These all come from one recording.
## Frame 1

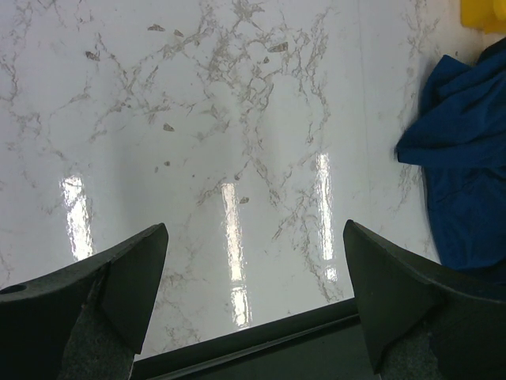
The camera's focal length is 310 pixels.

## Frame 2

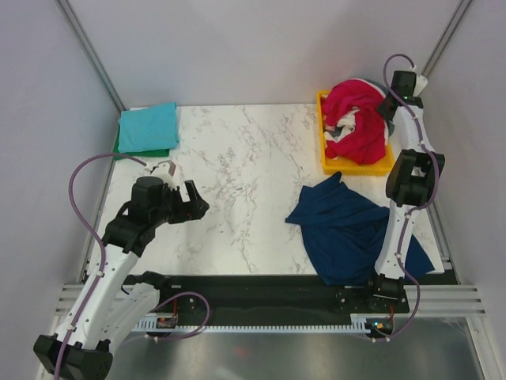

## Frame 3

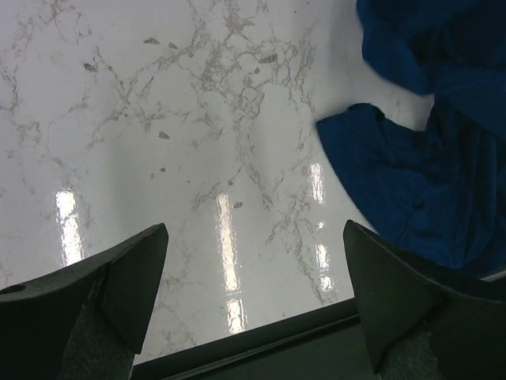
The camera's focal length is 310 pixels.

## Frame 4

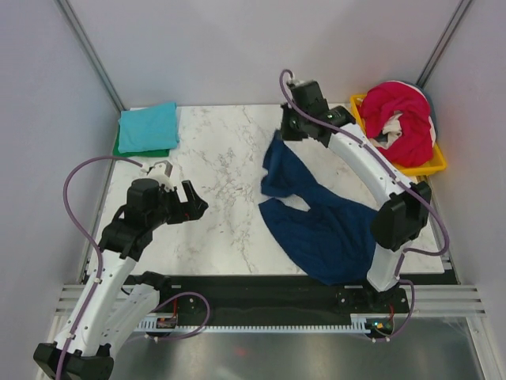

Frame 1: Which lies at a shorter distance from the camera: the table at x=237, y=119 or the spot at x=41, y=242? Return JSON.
{"estimate": "spot at x=41, y=242"}
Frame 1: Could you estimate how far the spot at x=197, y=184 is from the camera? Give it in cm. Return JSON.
{"estimate_cm": 30.5}
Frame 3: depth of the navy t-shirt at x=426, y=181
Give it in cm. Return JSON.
{"estimate_cm": 44.2}
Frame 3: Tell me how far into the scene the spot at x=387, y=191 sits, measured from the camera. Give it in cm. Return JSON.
{"estimate_cm": 41.8}
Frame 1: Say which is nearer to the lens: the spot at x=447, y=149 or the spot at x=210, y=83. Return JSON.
{"estimate": "spot at x=210, y=83"}
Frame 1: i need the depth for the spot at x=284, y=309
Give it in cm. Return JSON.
{"estimate_cm": 35.0}
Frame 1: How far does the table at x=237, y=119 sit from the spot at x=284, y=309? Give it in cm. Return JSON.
{"estimate_cm": 21.6}
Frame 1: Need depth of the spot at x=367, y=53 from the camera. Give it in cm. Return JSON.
{"estimate_cm": 37.7}
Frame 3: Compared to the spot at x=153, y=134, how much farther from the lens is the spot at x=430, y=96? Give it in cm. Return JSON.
{"estimate_cm": 15.4}
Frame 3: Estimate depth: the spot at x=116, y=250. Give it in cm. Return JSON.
{"estimate_cm": 10.7}
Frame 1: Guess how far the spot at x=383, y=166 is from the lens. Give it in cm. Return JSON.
{"estimate_cm": 39.5}
